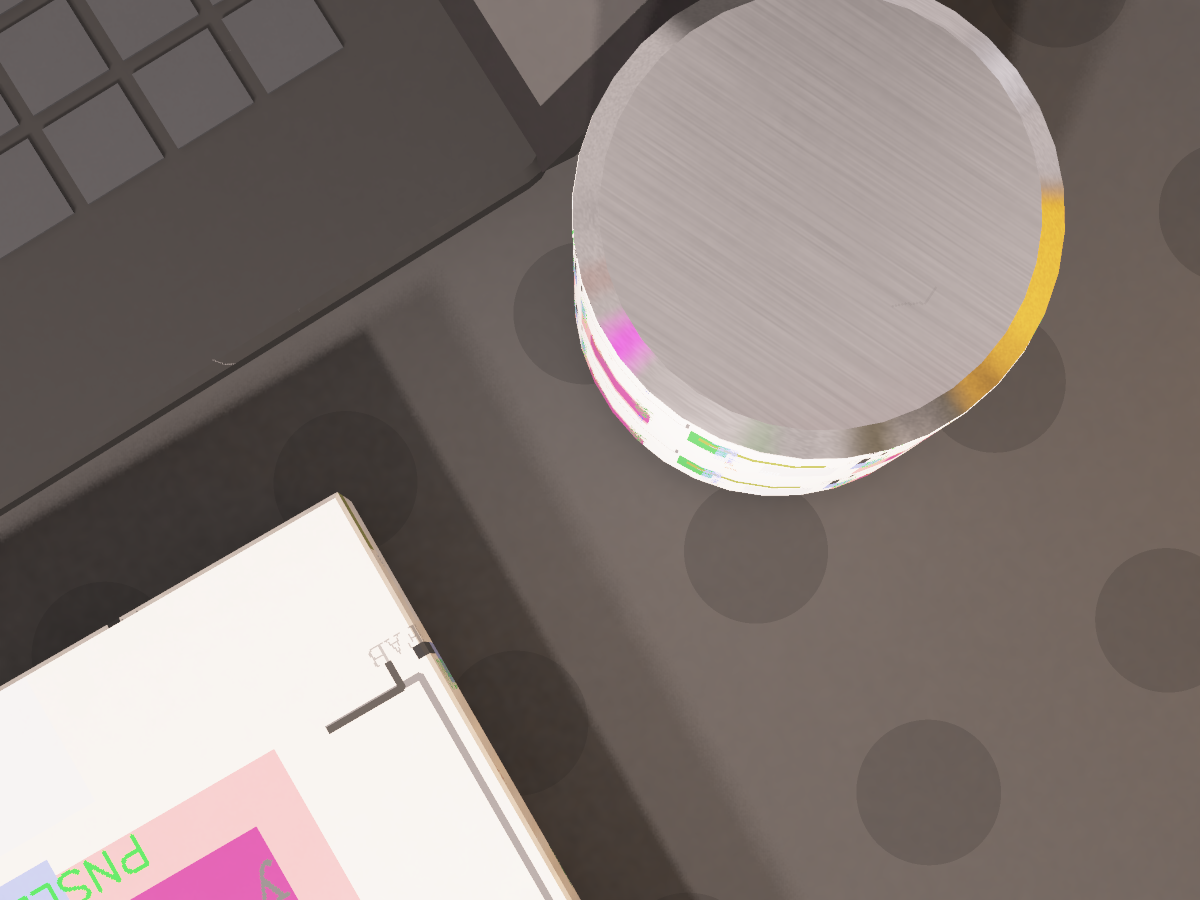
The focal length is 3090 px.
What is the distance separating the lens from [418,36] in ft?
1.836

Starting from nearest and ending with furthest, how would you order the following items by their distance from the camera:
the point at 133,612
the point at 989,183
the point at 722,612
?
the point at 989,183 < the point at 133,612 < the point at 722,612

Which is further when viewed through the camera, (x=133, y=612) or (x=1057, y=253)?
(x=133, y=612)

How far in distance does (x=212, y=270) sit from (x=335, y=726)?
0.288 ft

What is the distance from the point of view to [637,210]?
1.505 feet

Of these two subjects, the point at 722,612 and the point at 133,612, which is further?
the point at 722,612

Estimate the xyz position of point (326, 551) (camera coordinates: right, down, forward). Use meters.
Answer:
(-0.047, 0.017, 0.531)

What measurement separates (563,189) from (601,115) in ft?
0.353

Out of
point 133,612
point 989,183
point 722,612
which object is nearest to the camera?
point 989,183

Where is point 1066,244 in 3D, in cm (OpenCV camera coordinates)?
(8.6, -3.8, 57.0)

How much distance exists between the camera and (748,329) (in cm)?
45.8

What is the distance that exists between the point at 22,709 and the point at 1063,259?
205 mm

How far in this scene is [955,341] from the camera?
458 millimetres

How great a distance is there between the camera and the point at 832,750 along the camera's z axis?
563mm

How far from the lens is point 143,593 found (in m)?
0.564

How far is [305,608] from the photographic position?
0.530 metres

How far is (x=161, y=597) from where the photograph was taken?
531mm

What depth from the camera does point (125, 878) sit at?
0.527 m

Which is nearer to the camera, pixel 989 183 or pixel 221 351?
pixel 989 183

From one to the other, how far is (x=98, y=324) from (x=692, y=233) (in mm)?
143

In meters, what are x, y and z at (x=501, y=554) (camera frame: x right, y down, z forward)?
(-0.018, 0.019, 0.565)

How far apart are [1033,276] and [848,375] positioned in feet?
0.103

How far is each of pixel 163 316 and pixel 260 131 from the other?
0.124 ft
